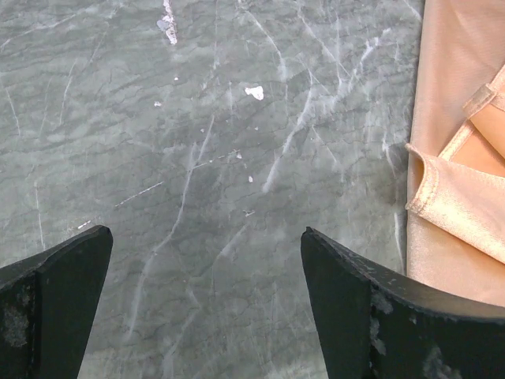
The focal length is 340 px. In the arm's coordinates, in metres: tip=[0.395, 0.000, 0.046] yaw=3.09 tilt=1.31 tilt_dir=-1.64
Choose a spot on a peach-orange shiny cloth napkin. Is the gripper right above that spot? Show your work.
Peach-orange shiny cloth napkin: pixel (480, 179)
Where the gripper would land: (202, 251)
Gap right in the picture ≈ 0.159 m
Gap up in the picture ≈ 0.042 m
Picture right, in the arm's axes = (cos(yaw), sin(yaw)) = (cos(3.09), sin(3.09)) = (-0.999, 0.052)
Picture up, in the arm's axes = (-sin(yaw), cos(yaw)) = (-0.052, -0.999)
Move = gap right · picture right + gap up · picture up = 0.159 · (-0.999, 0.052) + 0.042 · (-0.052, -0.999) = (-0.161, -0.034) m
New position = tip + move = (0.395, 0.000) + (-0.161, -0.034) = (0.234, -0.034) m
Distance to move = √((-0.161)² + (-0.034)²) = 0.165 m
Lined up (within 0.02 m)? 0.165 ≥ 0.02, so no
